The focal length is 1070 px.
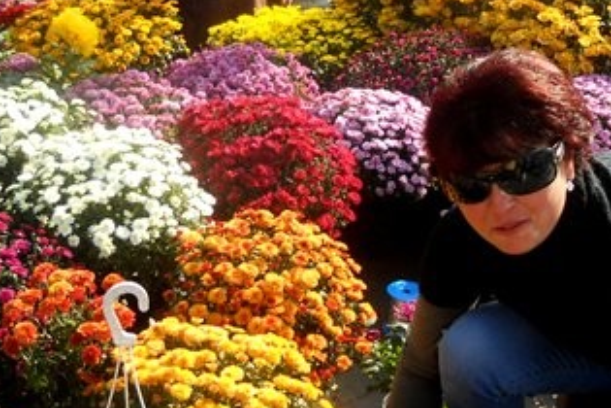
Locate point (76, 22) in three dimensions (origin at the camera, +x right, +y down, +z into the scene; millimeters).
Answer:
(-883, -700, 4078)

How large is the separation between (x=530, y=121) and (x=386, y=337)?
146 centimetres

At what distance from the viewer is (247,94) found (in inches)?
168

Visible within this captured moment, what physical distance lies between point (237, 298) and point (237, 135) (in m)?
0.93

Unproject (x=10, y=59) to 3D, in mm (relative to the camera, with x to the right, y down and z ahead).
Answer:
(-1141, -560, 4071)

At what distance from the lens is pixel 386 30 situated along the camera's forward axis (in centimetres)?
493

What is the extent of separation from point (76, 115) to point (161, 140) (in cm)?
35

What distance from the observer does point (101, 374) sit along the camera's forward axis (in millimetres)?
2623

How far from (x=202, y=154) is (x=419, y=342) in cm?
139

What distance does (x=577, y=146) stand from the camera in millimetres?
2104

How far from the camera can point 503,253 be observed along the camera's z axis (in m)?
2.37

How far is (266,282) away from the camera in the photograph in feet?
9.48

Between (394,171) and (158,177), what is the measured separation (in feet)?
3.44

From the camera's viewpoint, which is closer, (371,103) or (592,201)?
(592,201)

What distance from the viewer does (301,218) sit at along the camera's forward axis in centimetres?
345

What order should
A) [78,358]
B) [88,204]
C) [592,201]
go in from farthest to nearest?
1. [88,204]
2. [78,358]
3. [592,201]

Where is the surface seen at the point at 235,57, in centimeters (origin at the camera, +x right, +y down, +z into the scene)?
(-29, -61, 448)

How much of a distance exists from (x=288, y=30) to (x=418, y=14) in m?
0.59

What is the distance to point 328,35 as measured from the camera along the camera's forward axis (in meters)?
4.99

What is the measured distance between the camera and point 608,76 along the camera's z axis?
14.9 ft

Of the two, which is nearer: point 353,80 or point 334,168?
point 334,168

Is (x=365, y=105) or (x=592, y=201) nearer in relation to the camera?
(x=592, y=201)

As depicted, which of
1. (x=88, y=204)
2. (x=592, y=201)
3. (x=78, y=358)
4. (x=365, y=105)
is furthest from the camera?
(x=365, y=105)
